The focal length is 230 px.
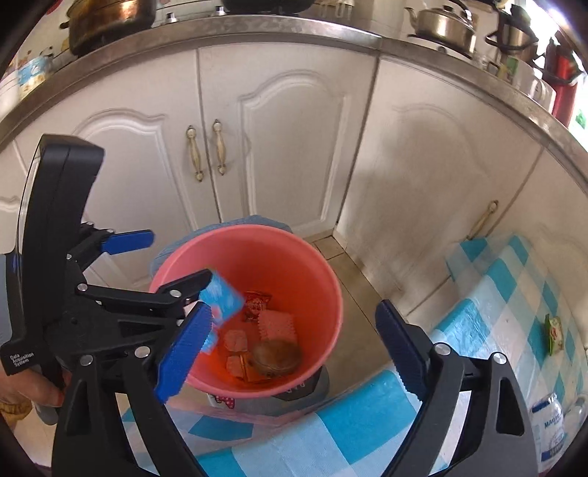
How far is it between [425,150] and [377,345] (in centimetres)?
61.4

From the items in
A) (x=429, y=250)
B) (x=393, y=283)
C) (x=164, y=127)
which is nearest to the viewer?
(x=164, y=127)

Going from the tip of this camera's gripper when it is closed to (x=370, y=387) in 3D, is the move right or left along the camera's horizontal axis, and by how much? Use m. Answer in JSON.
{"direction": "right", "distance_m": 0.047}

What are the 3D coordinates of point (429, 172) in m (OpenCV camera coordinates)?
(0.296, -0.156, 0.421)

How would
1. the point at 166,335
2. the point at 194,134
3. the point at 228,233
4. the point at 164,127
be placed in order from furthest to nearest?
the point at 194,134
the point at 164,127
the point at 228,233
the point at 166,335

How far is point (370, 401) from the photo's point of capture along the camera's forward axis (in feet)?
0.36

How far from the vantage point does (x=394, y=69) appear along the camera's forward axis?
36.8 cm

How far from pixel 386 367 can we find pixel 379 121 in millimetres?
555

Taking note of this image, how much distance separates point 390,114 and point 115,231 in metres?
0.72

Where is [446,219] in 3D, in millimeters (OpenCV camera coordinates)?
(335, -53, 420)

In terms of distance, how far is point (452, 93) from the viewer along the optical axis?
284 mm

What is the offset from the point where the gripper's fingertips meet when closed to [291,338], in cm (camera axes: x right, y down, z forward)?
(-0.9, 14.3, 26.8)

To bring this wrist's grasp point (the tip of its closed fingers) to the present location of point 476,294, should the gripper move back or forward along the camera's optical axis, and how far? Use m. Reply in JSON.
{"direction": "forward", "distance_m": 0.039}

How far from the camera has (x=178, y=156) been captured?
15.22 inches

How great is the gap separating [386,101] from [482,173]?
0.28 meters

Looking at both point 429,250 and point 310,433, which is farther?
point 429,250

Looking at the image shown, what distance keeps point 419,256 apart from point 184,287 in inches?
22.07

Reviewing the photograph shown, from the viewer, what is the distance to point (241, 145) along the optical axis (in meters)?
0.44

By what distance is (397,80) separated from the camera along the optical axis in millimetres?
382

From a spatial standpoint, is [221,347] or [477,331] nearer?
[477,331]

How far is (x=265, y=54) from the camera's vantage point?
30.6cm

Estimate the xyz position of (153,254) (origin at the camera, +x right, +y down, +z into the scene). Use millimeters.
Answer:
(-390, 30, 532)

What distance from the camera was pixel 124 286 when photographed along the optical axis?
54.7cm

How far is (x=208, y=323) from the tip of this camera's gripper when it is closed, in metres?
0.05

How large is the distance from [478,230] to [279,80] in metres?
0.50

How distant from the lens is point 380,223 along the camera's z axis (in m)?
0.63

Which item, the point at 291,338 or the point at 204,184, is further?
the point at 204,184
